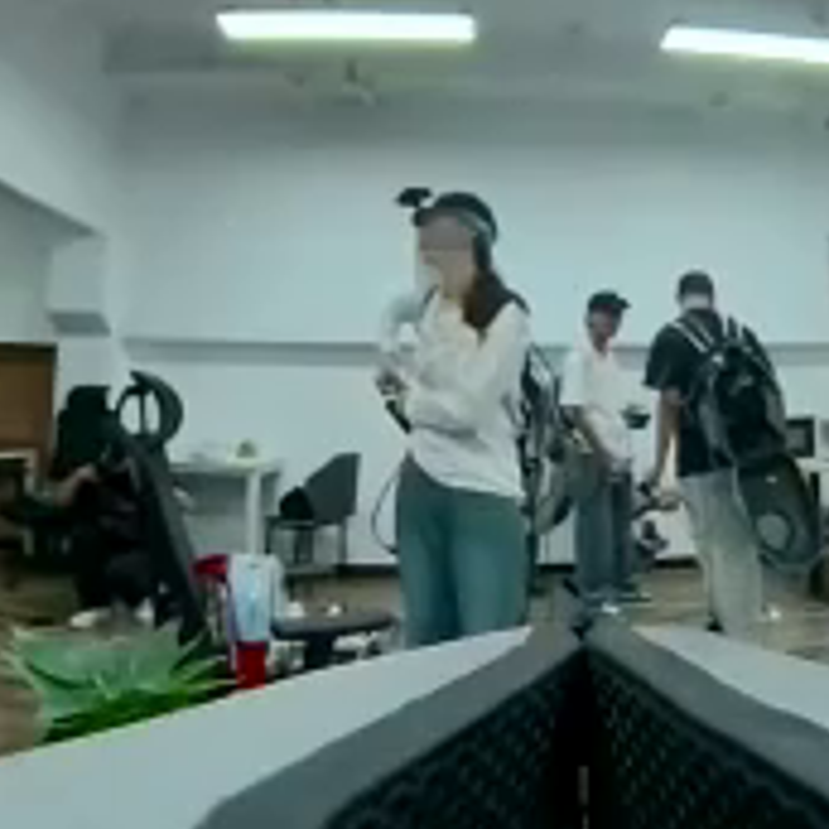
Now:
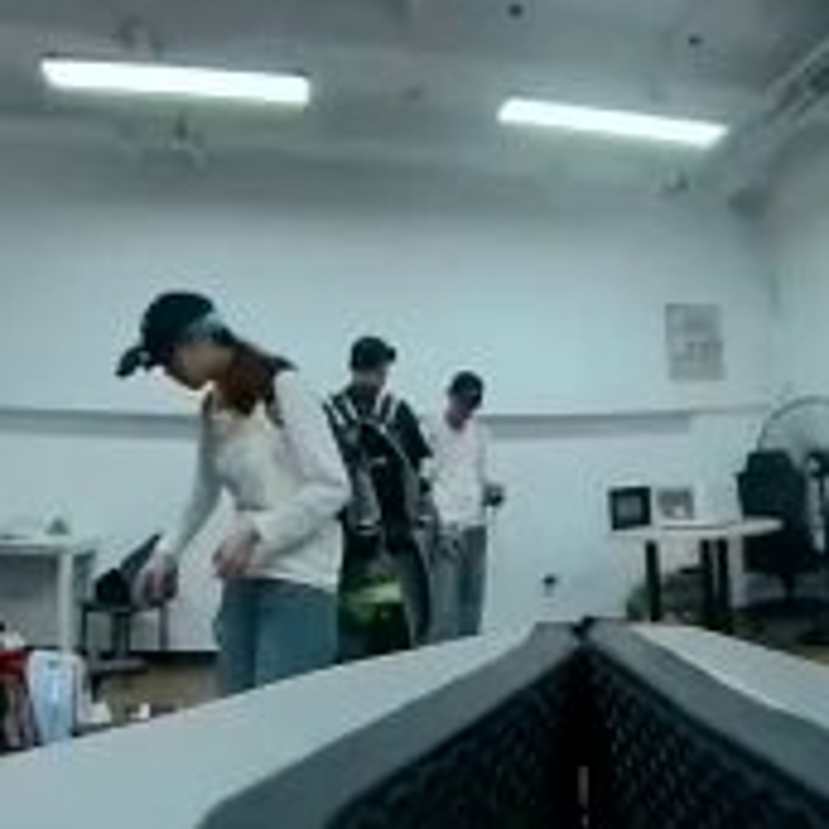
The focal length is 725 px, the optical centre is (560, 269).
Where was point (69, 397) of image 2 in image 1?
[256, 329]
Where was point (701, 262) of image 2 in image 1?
out of view
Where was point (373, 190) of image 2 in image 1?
[538, 125]
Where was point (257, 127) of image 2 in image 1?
[425, 68]
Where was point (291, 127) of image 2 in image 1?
[458, 66]
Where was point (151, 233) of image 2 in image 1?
[329, 173]
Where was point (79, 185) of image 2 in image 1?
[256, 132]
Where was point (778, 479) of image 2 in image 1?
out of view
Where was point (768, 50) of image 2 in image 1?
out of view
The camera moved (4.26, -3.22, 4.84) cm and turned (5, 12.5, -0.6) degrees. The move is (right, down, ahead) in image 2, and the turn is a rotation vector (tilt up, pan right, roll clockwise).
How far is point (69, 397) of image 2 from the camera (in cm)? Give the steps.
Same point in image 1: (256, 329)
Lens distortion: too large to triangulate
Depth ≈ 373.9 cm
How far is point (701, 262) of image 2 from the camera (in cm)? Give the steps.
Same point in image 1: out of view, so can't triangulate
Depth ≈ 526.8 cm
